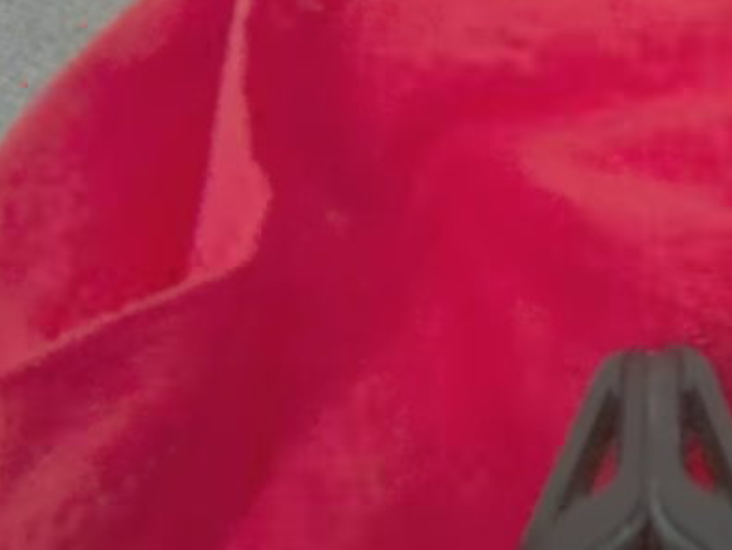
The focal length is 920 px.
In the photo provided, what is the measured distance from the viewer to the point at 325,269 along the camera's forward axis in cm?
14.3

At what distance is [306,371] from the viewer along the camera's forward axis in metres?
0.14

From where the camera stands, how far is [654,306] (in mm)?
121

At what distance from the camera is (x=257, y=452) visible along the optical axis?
13.6 centimetres

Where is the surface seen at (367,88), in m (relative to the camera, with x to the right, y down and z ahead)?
(0.001, -0.028, 0.149)

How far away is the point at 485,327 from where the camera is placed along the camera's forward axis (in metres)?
0.14

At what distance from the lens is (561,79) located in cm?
14.1

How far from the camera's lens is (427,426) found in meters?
0.13

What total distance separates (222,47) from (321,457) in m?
0.06

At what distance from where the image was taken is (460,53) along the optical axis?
14.6 cm

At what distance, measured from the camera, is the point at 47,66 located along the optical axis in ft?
0.73

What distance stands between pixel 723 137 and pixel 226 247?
72 millimetres

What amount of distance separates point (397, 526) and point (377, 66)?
6.9 cm

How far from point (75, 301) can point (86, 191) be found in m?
0.02

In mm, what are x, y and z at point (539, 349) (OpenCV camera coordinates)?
(24, 10, 131)

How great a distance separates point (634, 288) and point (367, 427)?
1.69 inches

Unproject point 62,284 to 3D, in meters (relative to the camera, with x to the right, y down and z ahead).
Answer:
(-0.041, 0.002, 0.149)

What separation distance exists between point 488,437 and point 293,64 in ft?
0.21
